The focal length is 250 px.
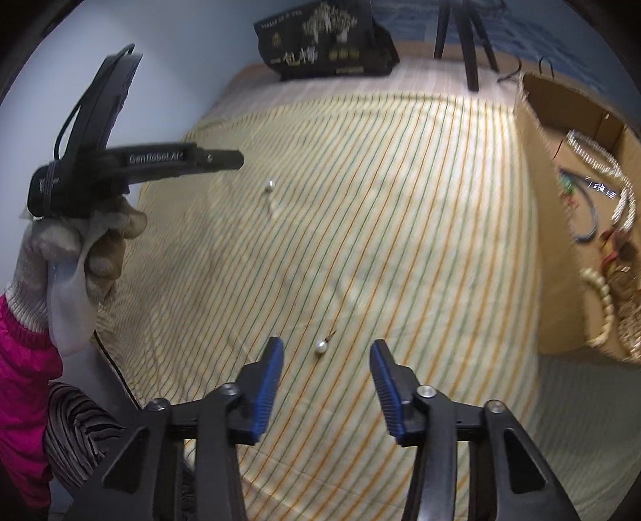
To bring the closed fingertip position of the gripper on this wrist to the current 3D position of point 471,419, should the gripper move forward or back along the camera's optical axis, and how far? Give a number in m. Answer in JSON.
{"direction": "back", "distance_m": 0.069}

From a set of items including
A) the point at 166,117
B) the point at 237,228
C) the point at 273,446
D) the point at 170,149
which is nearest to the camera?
the point at 170,149

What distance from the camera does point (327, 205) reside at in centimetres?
21.0

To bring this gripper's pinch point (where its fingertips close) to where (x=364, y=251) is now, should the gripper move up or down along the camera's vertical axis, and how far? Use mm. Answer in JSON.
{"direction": "up", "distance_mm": 57}

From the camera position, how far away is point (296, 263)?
20.1 centimetres

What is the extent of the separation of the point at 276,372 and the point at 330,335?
0.079m

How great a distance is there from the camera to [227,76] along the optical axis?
438 mm

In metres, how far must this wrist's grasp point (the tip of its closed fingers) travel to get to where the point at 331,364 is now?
0.041

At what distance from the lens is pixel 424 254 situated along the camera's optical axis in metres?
0.164

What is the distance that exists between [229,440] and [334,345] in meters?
0.118

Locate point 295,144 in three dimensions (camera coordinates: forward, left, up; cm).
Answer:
(26.0, 3.1, 15.9)

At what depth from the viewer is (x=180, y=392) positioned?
20.5cm

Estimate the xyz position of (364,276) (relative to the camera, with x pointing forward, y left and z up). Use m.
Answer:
(0.176, -0.030, 0.002)

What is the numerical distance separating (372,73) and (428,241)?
0.304 metres

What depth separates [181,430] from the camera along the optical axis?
0.060 metres

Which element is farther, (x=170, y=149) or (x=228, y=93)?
(x=228, y=93)

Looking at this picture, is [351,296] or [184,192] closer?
[351,296]

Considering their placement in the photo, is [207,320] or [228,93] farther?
[228,93]

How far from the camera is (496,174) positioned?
159 mm

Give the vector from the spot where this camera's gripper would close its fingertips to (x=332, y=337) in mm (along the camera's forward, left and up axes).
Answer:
(40, -6, -5)

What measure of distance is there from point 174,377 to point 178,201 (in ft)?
0.816

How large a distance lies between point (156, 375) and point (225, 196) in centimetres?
23.1

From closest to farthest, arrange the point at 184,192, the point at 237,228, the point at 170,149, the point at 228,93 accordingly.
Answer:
the point at 170,149 < the point at 237,228 < the point at 184,192 < the point at 228,93

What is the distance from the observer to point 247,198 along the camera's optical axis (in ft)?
0.829

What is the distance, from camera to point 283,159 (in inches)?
10.06

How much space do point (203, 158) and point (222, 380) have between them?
0.606ft

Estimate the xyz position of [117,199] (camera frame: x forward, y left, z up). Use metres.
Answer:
(0.127, 0.151, 0.059)
